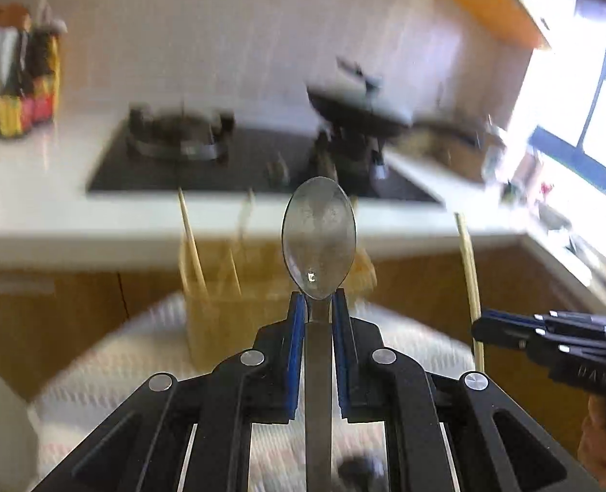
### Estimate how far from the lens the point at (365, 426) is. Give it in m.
About 0.298 m.

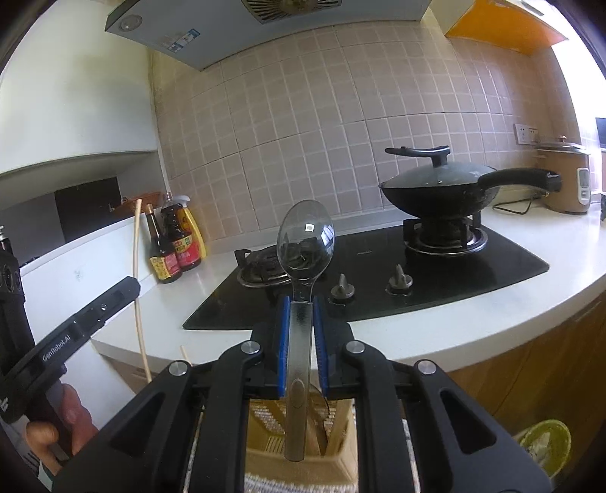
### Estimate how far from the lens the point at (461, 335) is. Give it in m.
About 0.225 m.

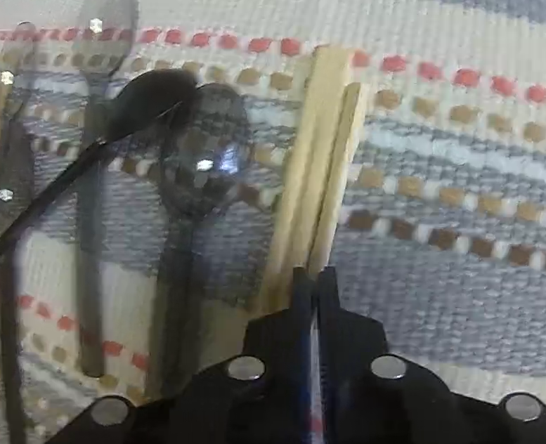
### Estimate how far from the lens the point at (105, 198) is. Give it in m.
About 0.162 m.

